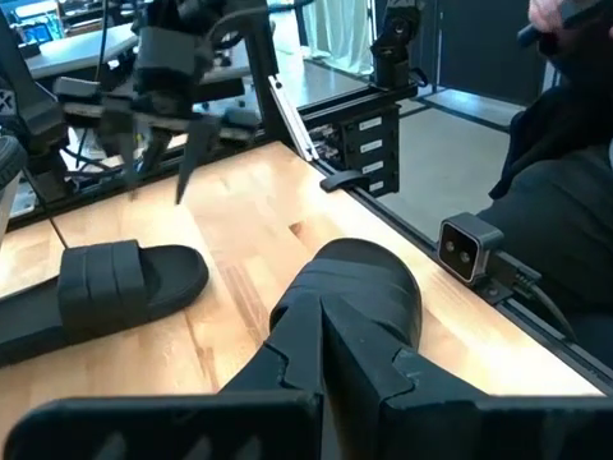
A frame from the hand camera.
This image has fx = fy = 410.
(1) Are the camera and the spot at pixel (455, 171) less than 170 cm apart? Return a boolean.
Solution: False
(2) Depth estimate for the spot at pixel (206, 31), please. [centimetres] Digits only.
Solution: 36
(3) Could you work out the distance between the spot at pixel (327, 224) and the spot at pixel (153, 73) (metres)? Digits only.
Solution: 0.24
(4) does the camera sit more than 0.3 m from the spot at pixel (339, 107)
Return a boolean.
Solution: True
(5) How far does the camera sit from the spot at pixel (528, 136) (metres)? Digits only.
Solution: 0.86
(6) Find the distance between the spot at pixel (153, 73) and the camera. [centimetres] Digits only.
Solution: 34
